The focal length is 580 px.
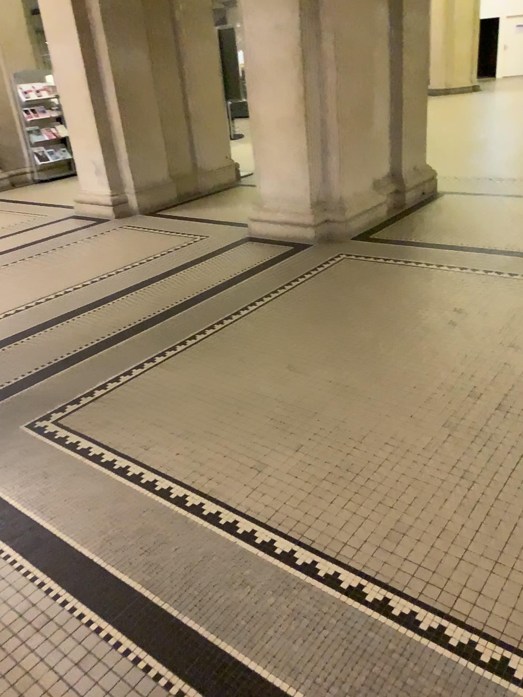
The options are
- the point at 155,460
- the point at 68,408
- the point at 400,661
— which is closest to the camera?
the point at 400,661

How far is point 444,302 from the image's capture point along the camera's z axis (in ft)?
11.2

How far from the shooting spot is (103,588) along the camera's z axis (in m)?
1.72

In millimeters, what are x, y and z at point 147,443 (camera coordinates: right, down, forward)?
(-465, 423, 2375)

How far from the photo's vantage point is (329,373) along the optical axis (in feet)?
9.09

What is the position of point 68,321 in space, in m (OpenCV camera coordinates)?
(-1.23, -0.13, 3.69)

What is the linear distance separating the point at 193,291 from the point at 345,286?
104 cm

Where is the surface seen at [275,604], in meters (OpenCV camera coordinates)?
(0.04, 0.73, 1.61)

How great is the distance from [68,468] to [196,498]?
22.8 inches

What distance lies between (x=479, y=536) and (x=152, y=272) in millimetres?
3284

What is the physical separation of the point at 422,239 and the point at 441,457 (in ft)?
9.17

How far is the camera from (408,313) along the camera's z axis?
3314 millimetres

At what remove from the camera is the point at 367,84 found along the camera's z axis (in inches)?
187

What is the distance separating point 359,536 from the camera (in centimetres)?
181

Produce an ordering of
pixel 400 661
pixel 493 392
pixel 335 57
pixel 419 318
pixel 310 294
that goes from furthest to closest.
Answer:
1. pixel 335 57
2. pixel 310 294
3. pixel 419 318
4. pixel 493 392
5. pixel 400 661

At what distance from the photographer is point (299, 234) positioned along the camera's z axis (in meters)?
4.78

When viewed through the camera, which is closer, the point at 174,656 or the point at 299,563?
the point at 174,656

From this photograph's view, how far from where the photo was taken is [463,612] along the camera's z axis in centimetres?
153

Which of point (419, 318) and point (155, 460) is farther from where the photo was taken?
point (419, 318)

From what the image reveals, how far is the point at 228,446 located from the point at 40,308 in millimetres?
2252

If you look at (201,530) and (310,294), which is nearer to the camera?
(201,530)

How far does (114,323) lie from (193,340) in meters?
0.63

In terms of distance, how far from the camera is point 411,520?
1.85 m
